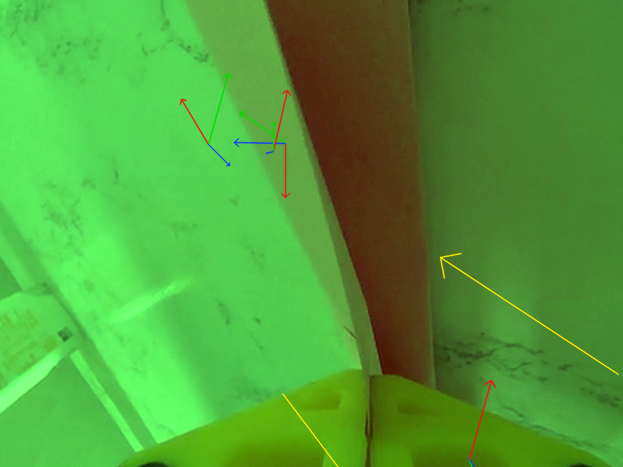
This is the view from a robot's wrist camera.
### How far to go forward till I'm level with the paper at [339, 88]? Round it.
~2 inches

